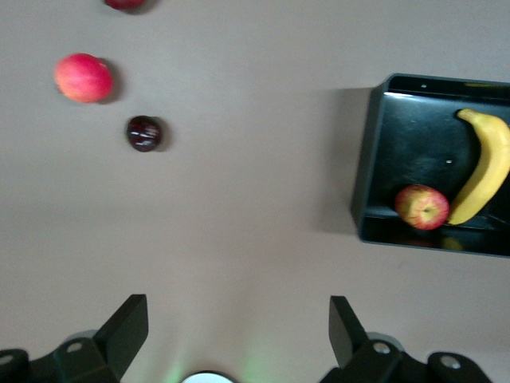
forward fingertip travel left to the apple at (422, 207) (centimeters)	32
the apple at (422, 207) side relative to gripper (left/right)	right
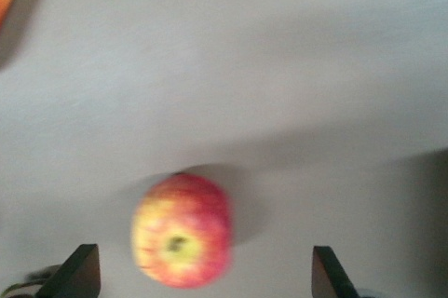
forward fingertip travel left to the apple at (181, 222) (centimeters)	6
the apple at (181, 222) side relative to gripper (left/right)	left
